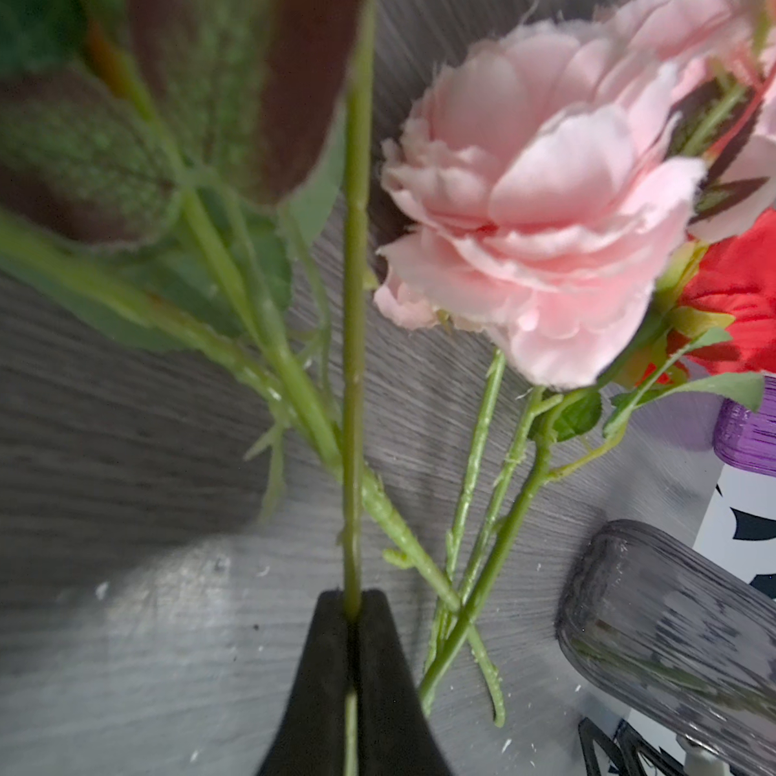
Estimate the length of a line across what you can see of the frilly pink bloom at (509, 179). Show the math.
Actual span: about 6.0 cm
Edge pixels: (403, 133), (672, 250)
Span in the image = sqrt((672 - 403)^2 + (250 - 133)^2) = 293 px
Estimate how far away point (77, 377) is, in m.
0.073
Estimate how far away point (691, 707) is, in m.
0.239
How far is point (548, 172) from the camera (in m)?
0.075
